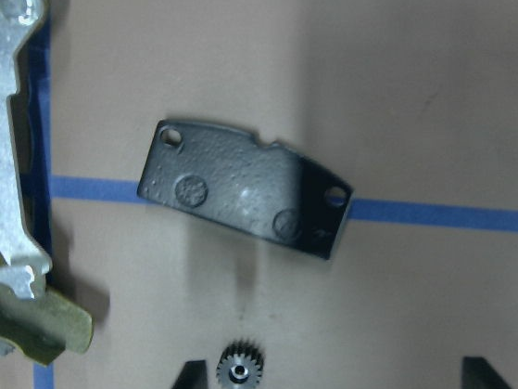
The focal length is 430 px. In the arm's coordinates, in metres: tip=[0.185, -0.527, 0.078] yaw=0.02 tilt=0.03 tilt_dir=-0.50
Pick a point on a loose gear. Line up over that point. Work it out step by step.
Loose gear: pixel (242, 368)
Where the gripper would land: (322, 321)
Offset right in the image ≈ -0.039 m
Offset up in the image ≈ -0.023 m
Image right, in the arm's axes = (cos(yaw), sin(yaw)) = (cos(0.02), sin(0.02)) = (1.000, 0.020)
Image up, in the arm's axes = (-sin(yaw), cos(yaw)) = (-0.020, 1.000)
Move = offset right · image right + offset up · image up = -0.039 · (1.000, 0.020) + (-0.023) · (-0.020, 1.000) = (-0.039, -0.024) m
Target = tip + move = (0.185, -0.527) + (-0.039, -0.024) = (0.146, -0.551) m
Length of the move = √((-0.039)² + (-0.024)²) = 0.046 m
Lined up before the move (within 0.02 m)? 0.046 ≥ 0.02, so no
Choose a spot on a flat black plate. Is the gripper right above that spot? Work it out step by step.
Flat black plate: pixel (246, 188)
Where the gripper would land: (322, 321)
Offset right in the image ≈ -0.033 m
Offset up in the image ≈ 0.066 m
Image right, in the arm's axes = (cos(yaw), sin(yaw)) = (cos(0.02), sin(0.02)) = (1.000, 0.020)
Image up, in the arm's axes = (-sin(yaw), cos(yaw)) = (-0.020, 1.000)
Move = offset right · image right + offset up · image up = -0.033 · (1.000, 0.020) + 0.066 · (-0.020, 1.000) = (-0.034, 0.065) m
Target = tip + move = (0.185, -0.527) + (-0.034, 0.065) = (0.151, -0.462) m
Length of the move = √((-0.034)² + 0.065²) = 0.073 m
Lined up (within 0.02 m)? 0.073 ≥ 0.02, so no
